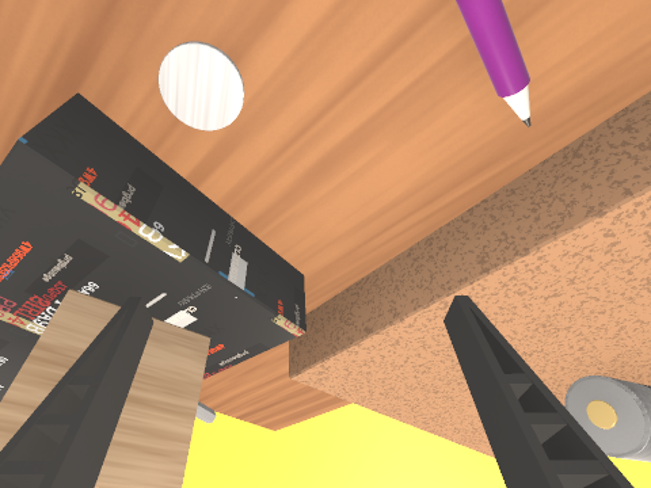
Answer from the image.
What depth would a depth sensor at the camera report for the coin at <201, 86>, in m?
0.092 metres
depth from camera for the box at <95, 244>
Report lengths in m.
0.091 metres
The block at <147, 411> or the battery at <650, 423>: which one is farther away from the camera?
The battery
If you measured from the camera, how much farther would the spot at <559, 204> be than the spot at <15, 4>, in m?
0.034 metres
